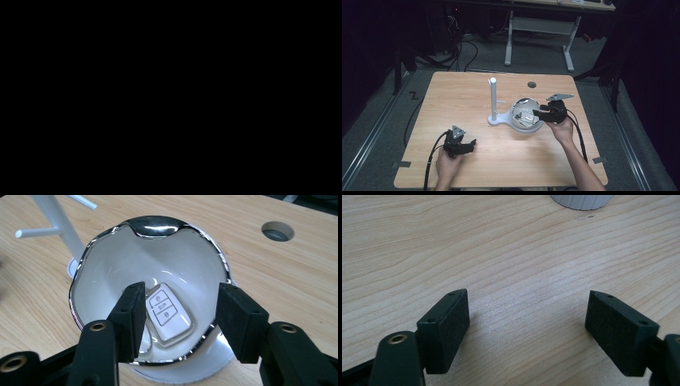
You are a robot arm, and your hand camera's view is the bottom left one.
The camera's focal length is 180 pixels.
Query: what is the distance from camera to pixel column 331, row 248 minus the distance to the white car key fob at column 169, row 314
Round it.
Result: By about 0.08 metres.
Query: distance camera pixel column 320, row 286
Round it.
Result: It's 0.23 metres away.
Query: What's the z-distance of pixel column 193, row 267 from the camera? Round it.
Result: Roughly 0.18 metres.
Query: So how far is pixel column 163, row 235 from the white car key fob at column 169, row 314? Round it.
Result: Estimated: 0.08 metres.
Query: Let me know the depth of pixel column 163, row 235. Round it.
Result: 0.13 metres.
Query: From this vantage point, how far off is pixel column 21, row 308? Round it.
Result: About 0.25 metres from the camera.
